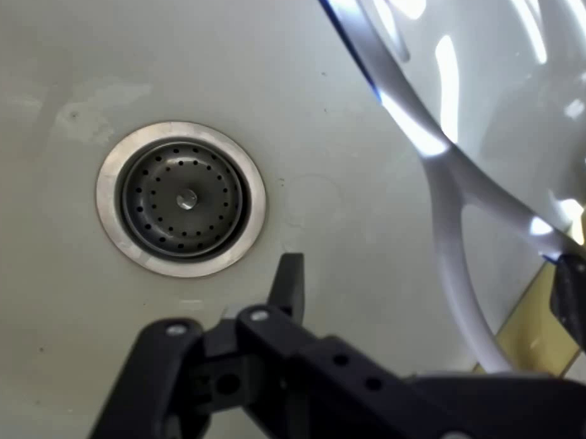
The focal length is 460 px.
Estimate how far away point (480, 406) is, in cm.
8.7
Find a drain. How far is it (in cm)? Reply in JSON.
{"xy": [179, 184], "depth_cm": 31.5}
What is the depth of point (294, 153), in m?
0.310
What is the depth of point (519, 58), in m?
0.284
